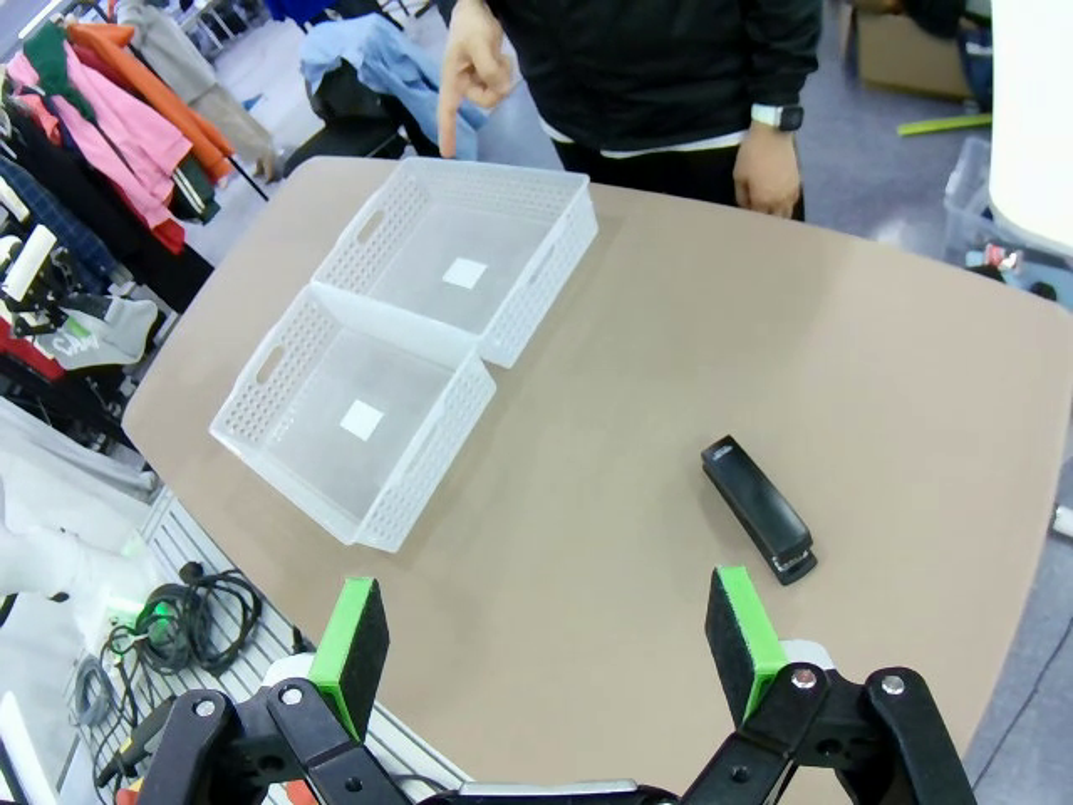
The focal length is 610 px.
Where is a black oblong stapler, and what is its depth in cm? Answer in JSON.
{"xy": [780, 535], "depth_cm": 38.4}
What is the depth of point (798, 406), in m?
0.478
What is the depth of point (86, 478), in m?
1.674
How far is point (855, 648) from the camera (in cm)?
37.8
